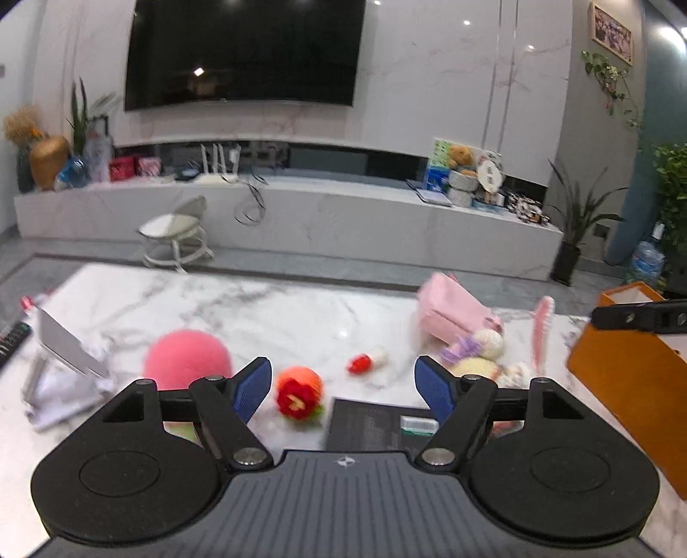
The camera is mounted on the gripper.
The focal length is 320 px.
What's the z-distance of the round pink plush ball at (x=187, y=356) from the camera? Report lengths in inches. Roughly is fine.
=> 9 inches
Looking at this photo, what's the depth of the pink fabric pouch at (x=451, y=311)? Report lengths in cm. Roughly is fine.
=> 35 centimeters
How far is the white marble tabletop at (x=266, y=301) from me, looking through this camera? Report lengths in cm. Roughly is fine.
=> 44 centimeters
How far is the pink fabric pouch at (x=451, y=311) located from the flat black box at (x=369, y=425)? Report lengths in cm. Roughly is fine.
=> 18 centimeters
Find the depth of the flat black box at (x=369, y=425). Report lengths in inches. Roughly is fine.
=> 9 inches
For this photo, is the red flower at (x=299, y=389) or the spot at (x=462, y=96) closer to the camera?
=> the red flower at (x=299, y=389)
